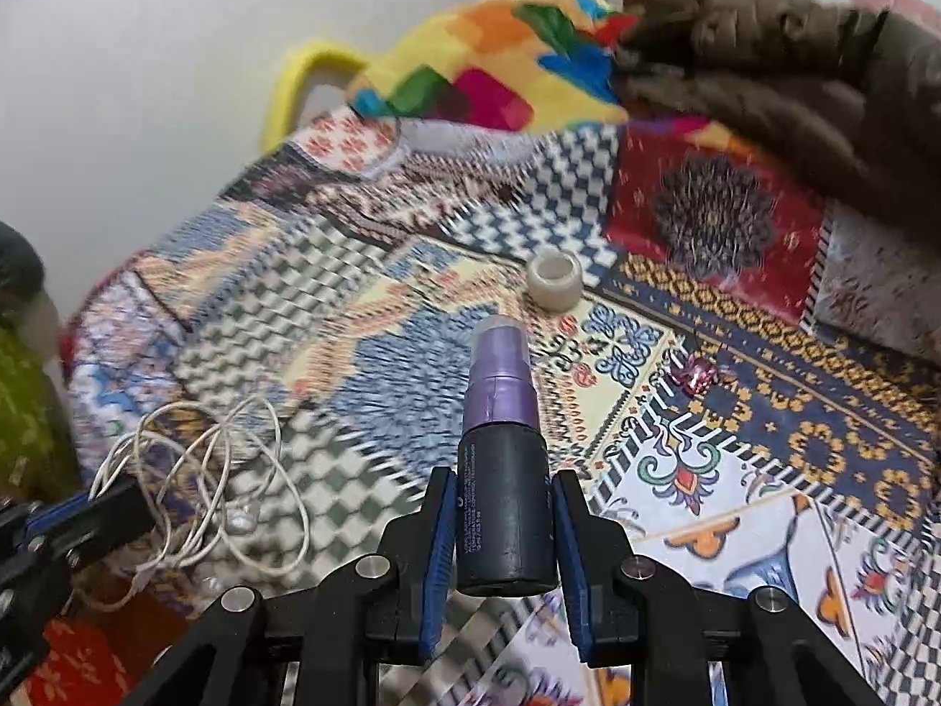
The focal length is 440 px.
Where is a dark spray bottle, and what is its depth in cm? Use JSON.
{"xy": [504, 474], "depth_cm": 10.9}
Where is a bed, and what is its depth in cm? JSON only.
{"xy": [763, 345], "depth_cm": 25.8}
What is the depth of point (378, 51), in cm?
110.2
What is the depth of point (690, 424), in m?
0.24
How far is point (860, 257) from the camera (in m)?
0.26
